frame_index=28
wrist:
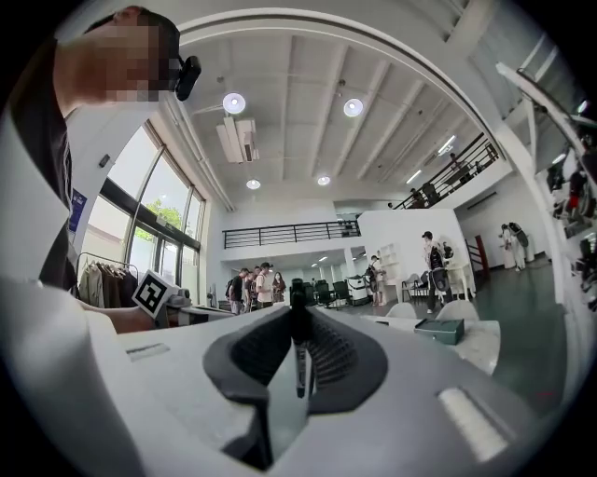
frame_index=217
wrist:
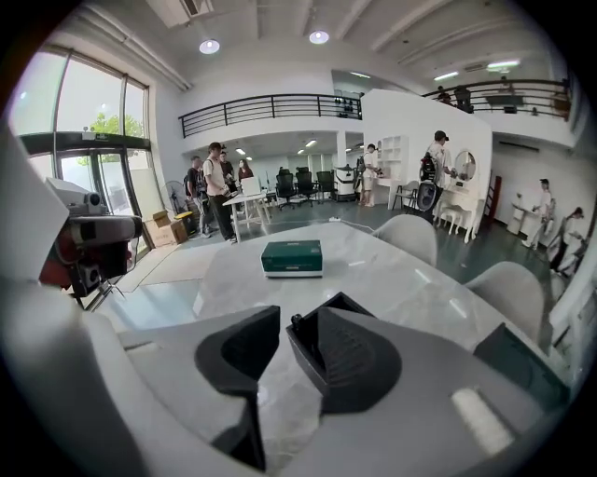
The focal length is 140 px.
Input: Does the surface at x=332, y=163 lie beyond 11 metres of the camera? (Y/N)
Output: N
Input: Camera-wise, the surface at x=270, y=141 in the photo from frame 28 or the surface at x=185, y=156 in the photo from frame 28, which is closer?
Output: the surface at x=185, y=156 in the photo from frame 28
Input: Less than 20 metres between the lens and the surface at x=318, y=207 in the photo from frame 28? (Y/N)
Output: Y
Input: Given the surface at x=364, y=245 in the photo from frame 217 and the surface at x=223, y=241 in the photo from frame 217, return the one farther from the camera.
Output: the surface at x=223, y=241 in the photo from frame 217
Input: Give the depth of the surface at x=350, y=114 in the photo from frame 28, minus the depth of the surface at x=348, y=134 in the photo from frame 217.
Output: -1.44 metres
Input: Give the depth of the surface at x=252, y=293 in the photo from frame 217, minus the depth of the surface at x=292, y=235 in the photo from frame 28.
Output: -5.86 metres
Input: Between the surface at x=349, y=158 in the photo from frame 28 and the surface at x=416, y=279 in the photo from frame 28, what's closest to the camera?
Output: the surface at x=416, y=279 in the photo from frame 28
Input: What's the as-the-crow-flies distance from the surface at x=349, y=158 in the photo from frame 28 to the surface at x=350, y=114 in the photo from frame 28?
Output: 3.46 metres
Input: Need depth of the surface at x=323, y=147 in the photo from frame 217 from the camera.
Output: 5.61 metres
